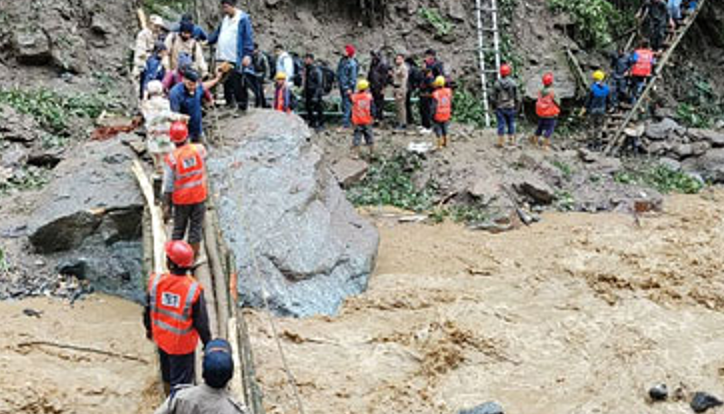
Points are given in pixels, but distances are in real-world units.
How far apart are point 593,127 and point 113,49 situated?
9.54 meters

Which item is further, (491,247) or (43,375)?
(491,247)

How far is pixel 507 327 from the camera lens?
9.31 m

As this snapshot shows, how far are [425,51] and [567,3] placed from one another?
3.42 metres

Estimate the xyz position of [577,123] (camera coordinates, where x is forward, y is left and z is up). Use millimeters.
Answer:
(17139, -4529, 1752)

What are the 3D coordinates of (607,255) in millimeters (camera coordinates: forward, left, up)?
(11505, -3500, -694)

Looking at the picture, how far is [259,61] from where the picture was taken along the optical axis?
547 inches

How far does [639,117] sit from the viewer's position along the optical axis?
1731 cm

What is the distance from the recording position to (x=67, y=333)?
8.29 meters

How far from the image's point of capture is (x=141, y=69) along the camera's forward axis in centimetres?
1133

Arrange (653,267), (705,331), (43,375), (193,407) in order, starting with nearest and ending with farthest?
(193,407) → (43,375) → (705,331) → (653,267)

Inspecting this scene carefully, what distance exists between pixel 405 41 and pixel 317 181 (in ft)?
23.7

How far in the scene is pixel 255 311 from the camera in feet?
30.0

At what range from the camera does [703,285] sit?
34.4 ft

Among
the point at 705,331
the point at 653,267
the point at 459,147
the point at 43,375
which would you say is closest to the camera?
the point at 43,375

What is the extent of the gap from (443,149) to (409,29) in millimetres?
4041

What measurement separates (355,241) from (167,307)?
5112mm

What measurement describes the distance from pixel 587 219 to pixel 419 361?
18.5 feet

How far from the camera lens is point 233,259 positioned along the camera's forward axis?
8.49 meters

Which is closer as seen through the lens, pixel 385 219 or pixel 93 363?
pixel 93 363

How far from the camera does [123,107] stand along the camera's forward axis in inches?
527

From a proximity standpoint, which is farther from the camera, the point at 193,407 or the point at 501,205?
the point at 501,205

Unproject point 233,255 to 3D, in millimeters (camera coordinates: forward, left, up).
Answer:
(8922, 1433, -539)
